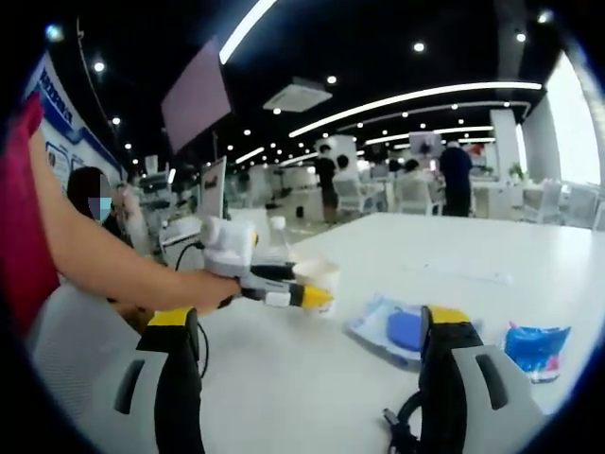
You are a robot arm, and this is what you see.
**If I'm looking through this camera, how far away is point (246, 158)?
Options: 16 ft | 8 ft | 30 ft**
16 ft

**Which of the blue disc at (406, 328) and the white bench at (311, 379) is at the greater distance from the camera?
Options: the white bench | the blue disc**
the blue disc

**What distance separates point (401, 183) from the camera?
Options: 8 ft | 5 ft**
8 ft

**Range to point (383, 305) (feet)? A rough figure will do.**
1 ft.

